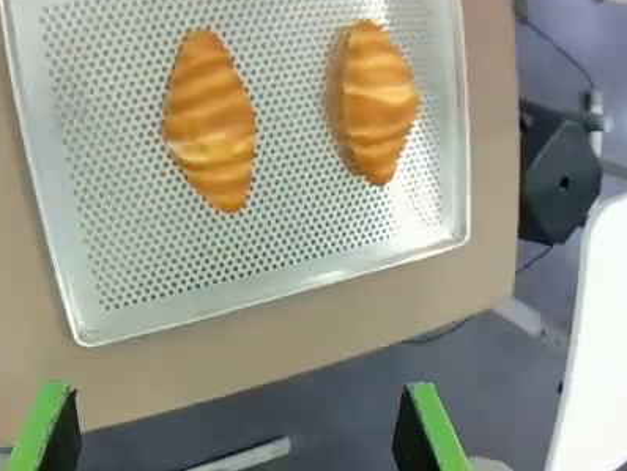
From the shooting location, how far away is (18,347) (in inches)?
17.51

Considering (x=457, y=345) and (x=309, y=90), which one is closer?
(x=309, y=90)

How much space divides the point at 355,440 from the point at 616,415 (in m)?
1.10

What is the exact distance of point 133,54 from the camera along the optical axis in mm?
418

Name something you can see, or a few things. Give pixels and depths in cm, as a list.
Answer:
- tray (98, 284): 45.7 cm

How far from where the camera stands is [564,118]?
1280 mm

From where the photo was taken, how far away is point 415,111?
1.594 ft

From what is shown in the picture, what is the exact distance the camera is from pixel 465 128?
0.56m

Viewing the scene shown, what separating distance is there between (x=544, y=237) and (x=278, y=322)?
102.4cm

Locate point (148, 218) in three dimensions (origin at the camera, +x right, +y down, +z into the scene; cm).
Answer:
(-13.6, -1.4, 46.1)

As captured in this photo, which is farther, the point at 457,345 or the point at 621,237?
the point at 457,345

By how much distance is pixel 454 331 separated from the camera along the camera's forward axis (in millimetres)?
1890

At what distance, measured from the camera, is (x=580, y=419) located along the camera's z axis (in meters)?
0.86

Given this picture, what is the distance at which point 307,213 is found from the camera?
1.711 ft

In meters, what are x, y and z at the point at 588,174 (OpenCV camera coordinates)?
(0.706, -0.153, 1.350)

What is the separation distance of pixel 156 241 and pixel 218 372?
0.15 m

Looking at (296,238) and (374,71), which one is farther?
(296,238)

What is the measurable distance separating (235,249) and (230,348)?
3.93 inches
